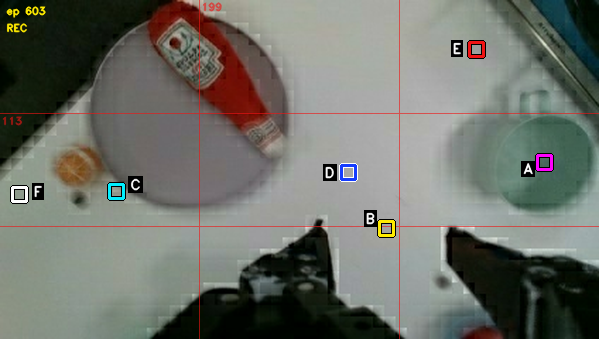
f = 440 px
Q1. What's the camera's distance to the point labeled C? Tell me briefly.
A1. Somewhere near 54.8 cm.

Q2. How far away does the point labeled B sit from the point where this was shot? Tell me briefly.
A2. Maybe 55.2 cm.

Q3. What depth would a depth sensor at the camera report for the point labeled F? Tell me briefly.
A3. Around 54.5 cm.

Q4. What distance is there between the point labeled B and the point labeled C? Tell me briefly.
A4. About 34.2 cm.

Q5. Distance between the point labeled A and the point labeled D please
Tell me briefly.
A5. Looks like 23.7 cm.

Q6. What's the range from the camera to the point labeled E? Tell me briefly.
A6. The depth is 55.5 cm.

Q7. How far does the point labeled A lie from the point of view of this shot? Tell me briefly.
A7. 53.0 cm or so.

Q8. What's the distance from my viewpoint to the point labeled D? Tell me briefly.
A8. Somewhere near 55.0 cm.

